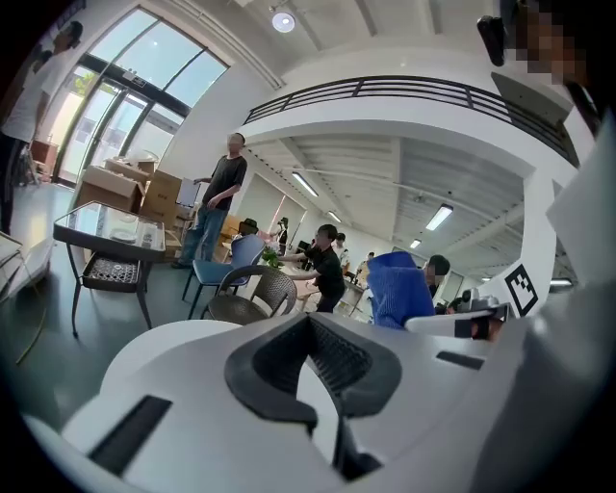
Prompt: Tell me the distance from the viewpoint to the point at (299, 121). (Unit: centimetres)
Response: around 163.5 centimetres

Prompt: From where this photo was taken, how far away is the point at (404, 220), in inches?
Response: around 141.8 inches

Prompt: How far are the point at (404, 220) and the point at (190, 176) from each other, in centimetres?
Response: around 565.4 centimetres

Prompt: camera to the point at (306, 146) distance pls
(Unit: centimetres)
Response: around 250.8 centimetres

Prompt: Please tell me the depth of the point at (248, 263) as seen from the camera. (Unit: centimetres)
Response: around 120.4 centimetres

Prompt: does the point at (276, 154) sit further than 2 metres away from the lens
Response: yep

